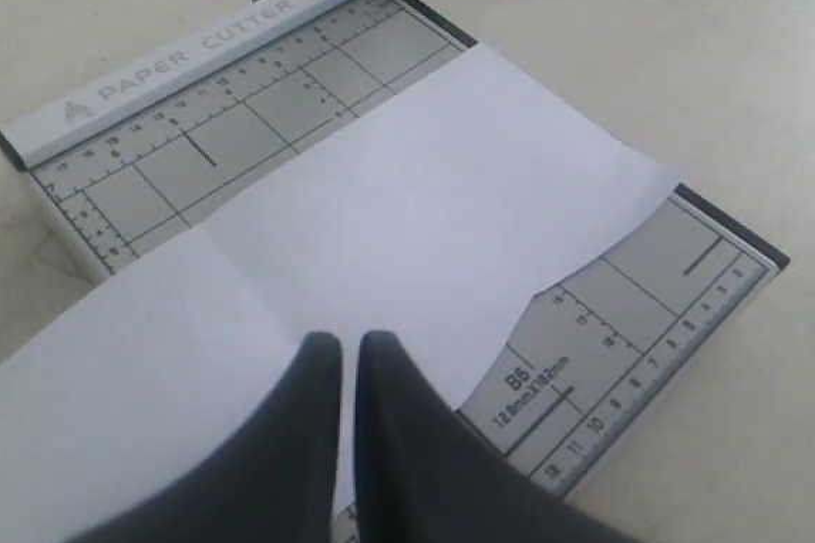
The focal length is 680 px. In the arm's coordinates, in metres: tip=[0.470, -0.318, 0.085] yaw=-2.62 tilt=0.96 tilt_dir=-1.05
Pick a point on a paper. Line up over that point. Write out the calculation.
Paper: at (421, 225)
Spot straight below the gripper: (337, 497)
Gap right in the image: about 0.027 m
Gap up in the image: about 0.092 m
Image right, in the arm's axes = (cos(yaw), sin(yaw)) = (cos(-2.62), sin(-2.62)) = (-0.867, -0.498)
Image up, in the arm's axes = (-sin(yaw), cos(yaw)) = (0.498, -0.867)
Move = gap right * image right + gap up * image up = 0.027 * (-0.867, -0.498) + 0.092 * (0.498, -0.867) = (0.022, -0.093) m
New position = tip + move = (0.470, -0.318) + (0.022, -0.093) = (0.492, -0.411) m
Distance to move = sqrt(0.022^2 + (-0.093)^2) = 0.096 m
Lined up already (within 0.02 m)? 0.096 >= 0.02, so no
